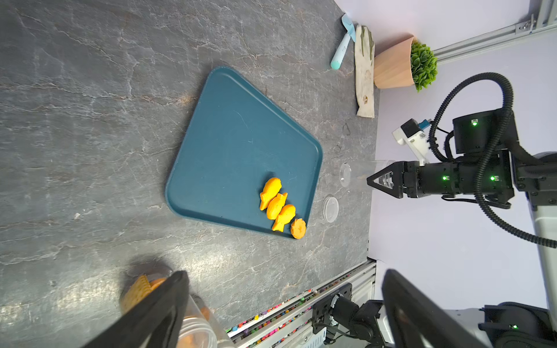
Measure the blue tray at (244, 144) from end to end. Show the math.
True size ≈ 22.1 cm
Opposite edges: (232, 226), (261, 93)
Size in the image = √((261 - 232)² + (226 - 93)²) = 136 px
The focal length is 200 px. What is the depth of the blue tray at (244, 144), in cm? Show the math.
Depth = focal length · true size / size in the image = 200 · 22.1 / 136 = 32.5 cm
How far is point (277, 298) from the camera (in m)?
0.41
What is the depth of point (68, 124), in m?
0.20
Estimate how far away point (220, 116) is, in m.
0.30
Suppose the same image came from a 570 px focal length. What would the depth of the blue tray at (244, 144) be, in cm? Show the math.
Depth = focal length · true size / size in the image = 570 · 22.1 / 136 = 92.6 cm
